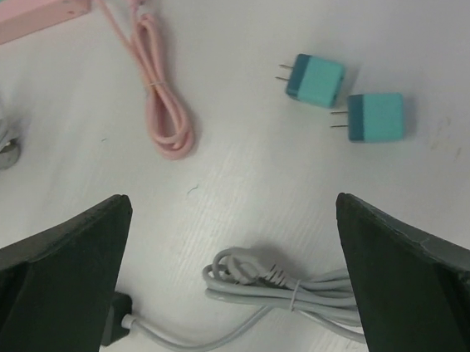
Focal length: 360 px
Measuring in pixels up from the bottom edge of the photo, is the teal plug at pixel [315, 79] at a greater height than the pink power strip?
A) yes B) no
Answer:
B
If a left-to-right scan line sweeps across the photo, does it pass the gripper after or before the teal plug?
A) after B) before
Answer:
B
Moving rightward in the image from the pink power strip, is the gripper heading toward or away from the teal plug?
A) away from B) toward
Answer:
B
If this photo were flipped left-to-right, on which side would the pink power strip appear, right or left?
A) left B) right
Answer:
B
